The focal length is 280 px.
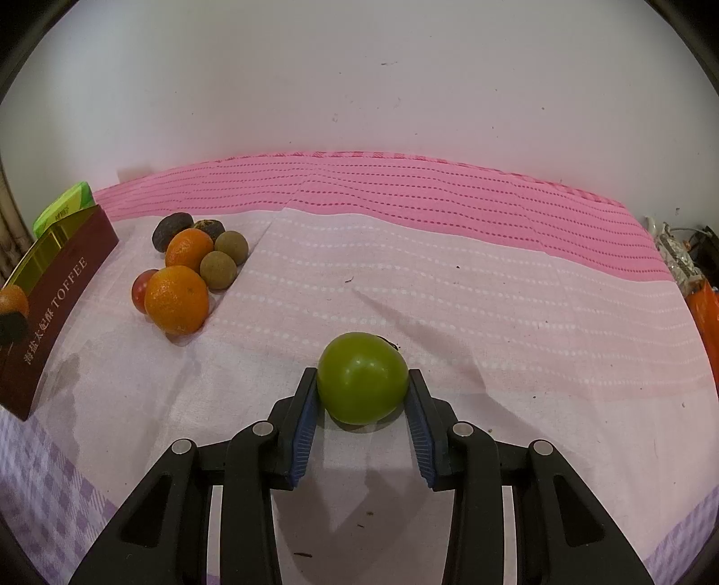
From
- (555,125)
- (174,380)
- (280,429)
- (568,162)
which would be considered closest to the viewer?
(280,429)

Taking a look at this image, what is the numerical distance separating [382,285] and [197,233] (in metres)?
0.127

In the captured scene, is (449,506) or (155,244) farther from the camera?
(155,244)

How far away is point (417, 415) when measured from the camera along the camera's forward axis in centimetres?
8.9

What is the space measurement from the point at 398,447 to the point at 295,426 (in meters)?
0.053

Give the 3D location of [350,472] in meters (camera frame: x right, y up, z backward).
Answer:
(-0.004, -0.071, -0.101)

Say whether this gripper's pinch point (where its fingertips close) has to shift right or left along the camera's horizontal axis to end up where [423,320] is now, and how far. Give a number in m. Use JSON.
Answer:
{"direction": "right", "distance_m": 0.034}

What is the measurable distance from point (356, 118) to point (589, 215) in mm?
312

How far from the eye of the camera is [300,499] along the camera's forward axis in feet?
0.305

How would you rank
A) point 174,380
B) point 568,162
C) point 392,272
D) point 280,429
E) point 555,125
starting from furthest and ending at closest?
point 568,162 → point 555,125 → point 392,272 → point 174,380 → point 280,429

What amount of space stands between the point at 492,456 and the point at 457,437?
13mm

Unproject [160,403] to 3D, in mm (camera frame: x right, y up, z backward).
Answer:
(-109, -55, -115)

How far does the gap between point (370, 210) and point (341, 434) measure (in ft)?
0.577

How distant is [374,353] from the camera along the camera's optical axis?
0.105 m

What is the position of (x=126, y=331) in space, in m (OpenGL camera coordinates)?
(-0.167, -0.020, -0.145)

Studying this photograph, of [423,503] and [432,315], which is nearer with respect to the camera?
[423,503]

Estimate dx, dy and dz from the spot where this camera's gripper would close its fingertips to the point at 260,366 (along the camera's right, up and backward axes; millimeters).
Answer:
(-52, 4, -4)

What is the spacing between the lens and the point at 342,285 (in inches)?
6.66

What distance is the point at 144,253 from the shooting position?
0.201 m

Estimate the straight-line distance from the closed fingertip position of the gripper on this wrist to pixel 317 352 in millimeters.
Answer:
28

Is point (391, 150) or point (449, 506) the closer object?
point (449, 506)

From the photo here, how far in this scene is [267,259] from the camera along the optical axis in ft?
0.598

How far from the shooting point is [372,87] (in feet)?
0.832

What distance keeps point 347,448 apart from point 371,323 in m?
0.068

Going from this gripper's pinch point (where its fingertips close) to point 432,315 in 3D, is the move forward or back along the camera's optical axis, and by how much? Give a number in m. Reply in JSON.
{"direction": "forward", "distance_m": 0.026}

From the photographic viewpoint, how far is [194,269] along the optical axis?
15.7cm

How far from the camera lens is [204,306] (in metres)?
0.143
